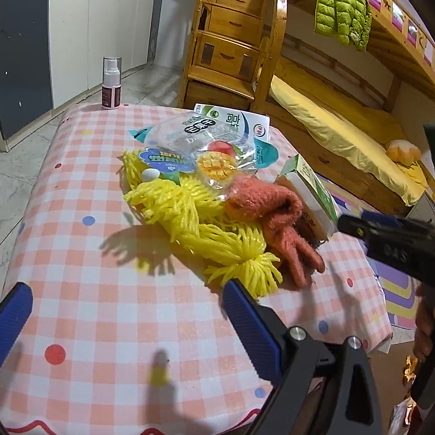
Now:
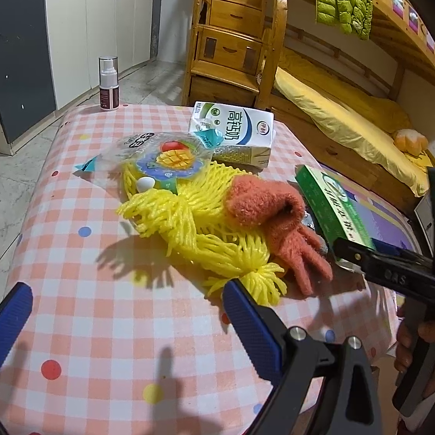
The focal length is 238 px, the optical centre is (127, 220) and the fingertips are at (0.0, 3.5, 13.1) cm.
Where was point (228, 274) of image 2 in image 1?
[228, 262]
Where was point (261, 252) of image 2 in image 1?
[259, 242]
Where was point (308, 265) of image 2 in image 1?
[302, 257]
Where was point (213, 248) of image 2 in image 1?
[214, 237]
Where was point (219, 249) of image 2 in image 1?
[220, 237]
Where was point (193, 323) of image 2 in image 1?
[195, 308]
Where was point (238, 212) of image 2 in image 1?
[243, 202]
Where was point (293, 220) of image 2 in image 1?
[290, 216]
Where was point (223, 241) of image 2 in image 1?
[223, 231]
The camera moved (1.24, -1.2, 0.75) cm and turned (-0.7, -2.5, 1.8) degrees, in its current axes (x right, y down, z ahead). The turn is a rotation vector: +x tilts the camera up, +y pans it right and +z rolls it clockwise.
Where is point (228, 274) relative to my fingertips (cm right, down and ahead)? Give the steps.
Match in image 1: (228, 262)
Lens distortion: too large to triangulate
Estimated depth ≈ 15.9 cm
Right of the camera ≈ 7.4 cm
Down from the camera ≈ 4.0 cm
From the fingertips = (right, down, depth) − fingertips = (7.4, 4.0, 15.9) − (0.0, 3.5, 13.1) = (7.4, 0.5, 2.8) cm
Between the fingers? no
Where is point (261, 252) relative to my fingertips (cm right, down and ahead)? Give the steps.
Match in image 1: (259, 242)
Lens distortion: too large to triangulate
Estimated depth ≈ 14.9 cm
Right of the camera ≈ 9.6 cm
Down from the camera ≈ 2.3 cm
From the fingertips = (right, down, depth) − fingertips = (9.6, 2.3, 14.9) − (0.0, 3.5, 13.1) = (9.6, -1.2, 1.8) cm
Between the fingers? no
